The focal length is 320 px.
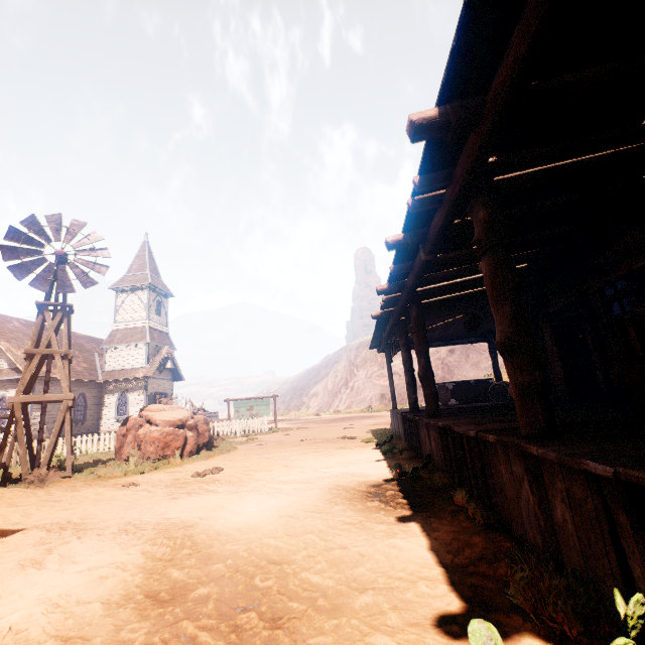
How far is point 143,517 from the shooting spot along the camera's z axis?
4.98 metres

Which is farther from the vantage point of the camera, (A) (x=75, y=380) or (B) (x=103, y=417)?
(B) (x=103, y=417)

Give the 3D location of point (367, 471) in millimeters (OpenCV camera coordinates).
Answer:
(940, 3117, 6762)

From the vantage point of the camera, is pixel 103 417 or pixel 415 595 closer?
pixel 415 595

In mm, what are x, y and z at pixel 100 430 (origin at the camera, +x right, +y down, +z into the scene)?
(-18152, 8850, 26344)

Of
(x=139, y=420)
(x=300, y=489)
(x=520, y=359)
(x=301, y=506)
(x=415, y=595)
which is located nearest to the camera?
(x=415, y=595)

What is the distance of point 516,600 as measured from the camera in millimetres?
2129

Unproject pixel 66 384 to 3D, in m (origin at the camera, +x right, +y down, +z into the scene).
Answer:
(-7.83, 1.89, 9.84)

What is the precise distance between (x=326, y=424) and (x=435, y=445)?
17.6 meters

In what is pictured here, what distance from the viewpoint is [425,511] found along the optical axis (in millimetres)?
4109

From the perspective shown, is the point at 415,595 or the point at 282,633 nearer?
the point at 282,633

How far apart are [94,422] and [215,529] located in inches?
1118

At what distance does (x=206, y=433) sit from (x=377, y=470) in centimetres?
825

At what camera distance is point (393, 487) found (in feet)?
17.6

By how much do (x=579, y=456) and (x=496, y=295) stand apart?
1.56m

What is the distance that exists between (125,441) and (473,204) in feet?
45.1

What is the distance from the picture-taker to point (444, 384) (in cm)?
1229

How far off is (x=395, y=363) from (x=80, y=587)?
4562cm

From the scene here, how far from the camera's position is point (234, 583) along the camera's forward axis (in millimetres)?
2832

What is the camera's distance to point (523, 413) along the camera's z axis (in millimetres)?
2912

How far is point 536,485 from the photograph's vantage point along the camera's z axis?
2664mm

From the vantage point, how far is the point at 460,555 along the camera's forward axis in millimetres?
2928

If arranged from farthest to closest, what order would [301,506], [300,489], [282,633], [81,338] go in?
[81,338], [300,489], [301,506], [282,633]
